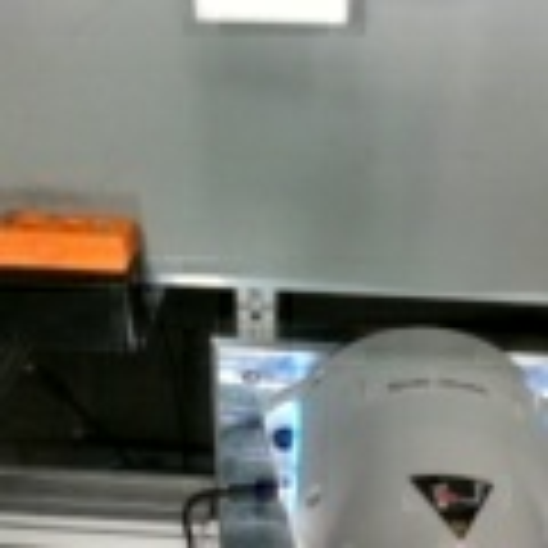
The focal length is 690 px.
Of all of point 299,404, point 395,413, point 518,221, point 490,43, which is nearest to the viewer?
point 490,43

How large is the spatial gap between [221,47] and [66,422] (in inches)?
45.69

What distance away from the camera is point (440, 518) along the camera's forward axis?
299 mm

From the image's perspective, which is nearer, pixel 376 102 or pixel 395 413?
pixel 376 102

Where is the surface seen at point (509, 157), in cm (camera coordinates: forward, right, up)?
(23.6, 7.2, 4.7)

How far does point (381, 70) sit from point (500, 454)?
0.20 metres

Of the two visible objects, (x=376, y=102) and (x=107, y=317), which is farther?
(x=107, y=317)

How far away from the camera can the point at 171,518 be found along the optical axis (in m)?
0.55

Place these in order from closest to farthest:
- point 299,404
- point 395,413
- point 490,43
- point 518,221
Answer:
1. point 490,43
2. point 518,221
3. point 395,413
4. point 299,404

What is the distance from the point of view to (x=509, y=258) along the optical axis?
255 millimetres

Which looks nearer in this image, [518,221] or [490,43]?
[490,43]

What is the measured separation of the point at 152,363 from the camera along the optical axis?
1.17m

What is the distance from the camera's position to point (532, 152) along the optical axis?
235 millimetres

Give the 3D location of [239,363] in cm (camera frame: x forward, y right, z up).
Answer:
(41.9, -3.4, -4.1)

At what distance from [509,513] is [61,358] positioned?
1005 mm

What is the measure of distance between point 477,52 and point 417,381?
0.625ft

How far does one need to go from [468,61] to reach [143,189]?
11.9cm

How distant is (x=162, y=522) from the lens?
0.55m

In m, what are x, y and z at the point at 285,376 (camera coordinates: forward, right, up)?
(0.419, -0.006, -0.049)

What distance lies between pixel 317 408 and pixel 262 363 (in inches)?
1.88

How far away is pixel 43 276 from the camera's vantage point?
0.836 feet

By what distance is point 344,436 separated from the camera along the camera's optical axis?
0.36 meters

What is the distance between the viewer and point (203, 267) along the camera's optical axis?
26.7 cm
